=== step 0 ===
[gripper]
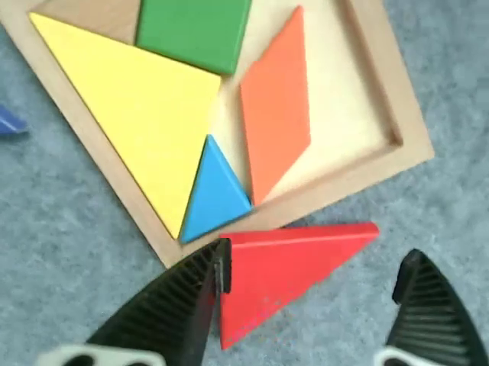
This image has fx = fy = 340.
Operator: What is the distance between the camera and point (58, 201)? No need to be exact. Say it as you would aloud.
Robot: Fifteen centimetres.
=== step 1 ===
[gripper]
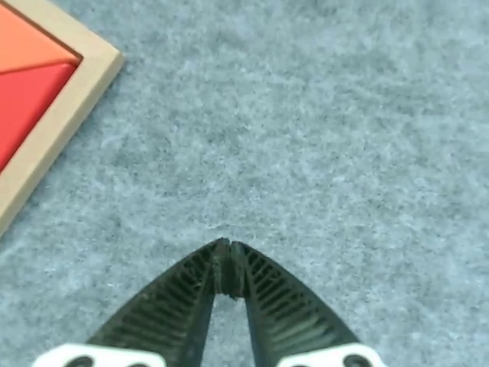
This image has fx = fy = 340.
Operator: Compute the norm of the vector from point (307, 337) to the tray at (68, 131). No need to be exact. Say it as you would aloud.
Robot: Eleven centimetres.
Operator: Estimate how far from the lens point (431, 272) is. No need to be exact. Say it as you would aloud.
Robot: Fourteen centimetres.
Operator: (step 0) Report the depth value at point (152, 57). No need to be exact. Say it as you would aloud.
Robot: Twelve centimetres.
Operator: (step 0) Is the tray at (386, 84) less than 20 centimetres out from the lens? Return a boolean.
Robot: True
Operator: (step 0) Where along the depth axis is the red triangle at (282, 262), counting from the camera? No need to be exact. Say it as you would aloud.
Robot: Fourteen centimetres.
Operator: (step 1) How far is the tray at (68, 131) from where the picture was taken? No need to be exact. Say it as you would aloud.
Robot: Thirteen centimetres.
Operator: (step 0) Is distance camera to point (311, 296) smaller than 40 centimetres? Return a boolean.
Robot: True
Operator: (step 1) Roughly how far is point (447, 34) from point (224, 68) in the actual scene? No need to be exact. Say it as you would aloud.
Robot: Nine centimetres.
